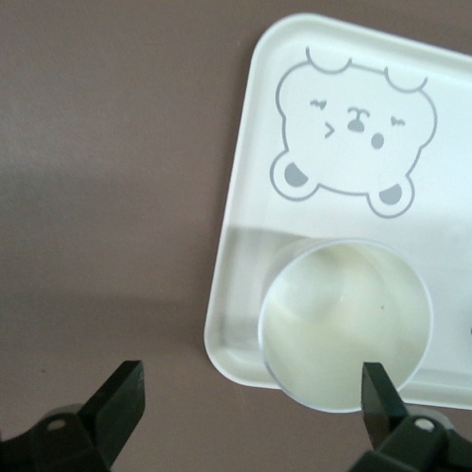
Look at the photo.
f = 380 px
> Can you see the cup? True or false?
true
